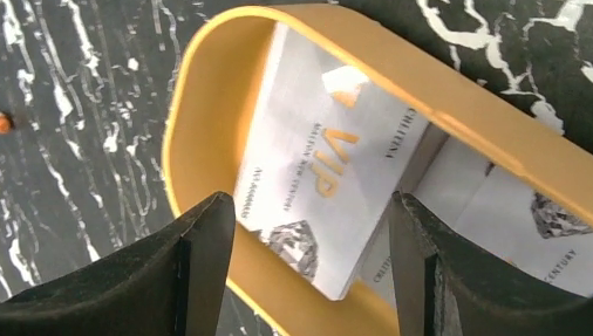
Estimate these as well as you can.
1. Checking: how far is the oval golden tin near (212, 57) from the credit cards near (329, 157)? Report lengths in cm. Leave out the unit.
5.1
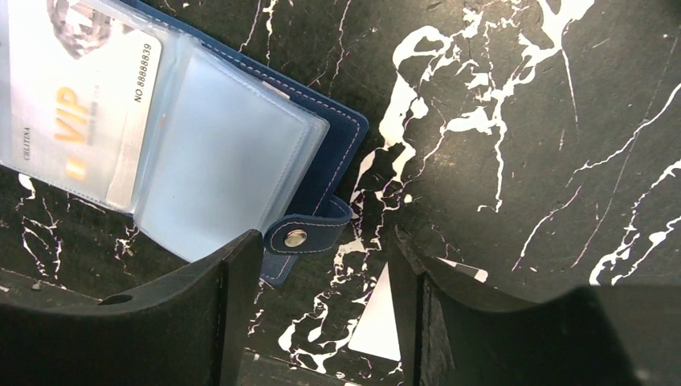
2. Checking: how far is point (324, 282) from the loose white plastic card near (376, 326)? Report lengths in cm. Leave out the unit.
4.5
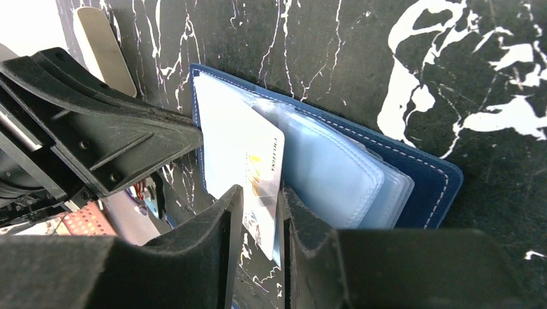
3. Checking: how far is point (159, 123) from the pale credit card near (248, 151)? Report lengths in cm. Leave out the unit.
7.7
